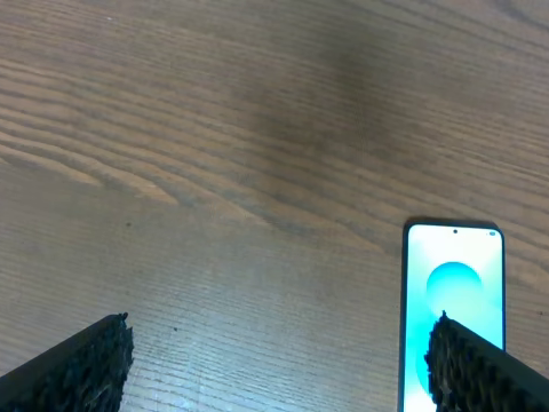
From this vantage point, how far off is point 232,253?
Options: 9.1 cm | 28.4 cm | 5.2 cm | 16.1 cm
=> 28.4 cm
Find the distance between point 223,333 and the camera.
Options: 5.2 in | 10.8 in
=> 10.8 in
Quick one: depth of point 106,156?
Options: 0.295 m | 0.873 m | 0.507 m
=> 0.295 m
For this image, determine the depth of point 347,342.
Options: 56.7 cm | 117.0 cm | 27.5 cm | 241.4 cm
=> 27.5 cm
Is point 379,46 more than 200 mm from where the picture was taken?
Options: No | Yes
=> Yes
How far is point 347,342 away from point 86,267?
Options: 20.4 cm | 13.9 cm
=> 20.4 cm
